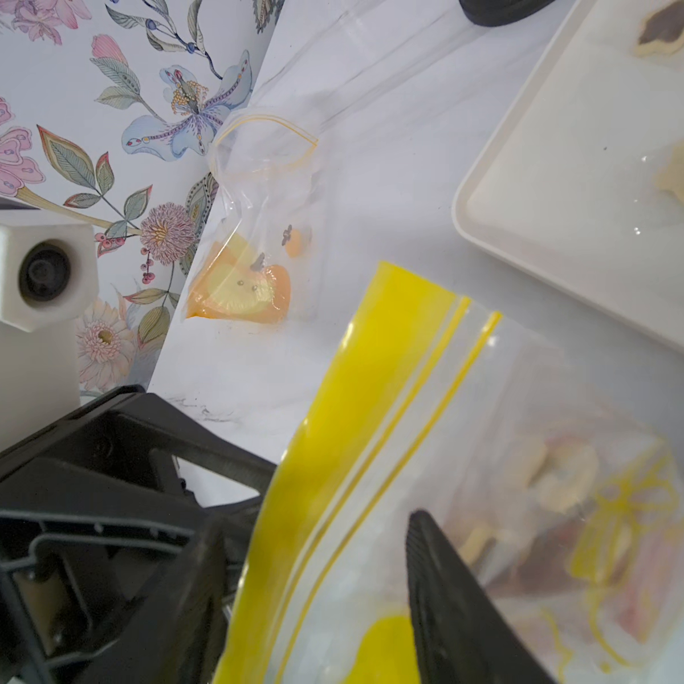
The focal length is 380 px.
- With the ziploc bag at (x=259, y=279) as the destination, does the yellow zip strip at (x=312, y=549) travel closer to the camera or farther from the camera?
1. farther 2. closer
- 1. farther
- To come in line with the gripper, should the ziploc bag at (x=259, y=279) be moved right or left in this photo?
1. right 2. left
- 1. right
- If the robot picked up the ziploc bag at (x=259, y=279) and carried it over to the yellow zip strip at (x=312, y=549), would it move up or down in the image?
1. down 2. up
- 1. down
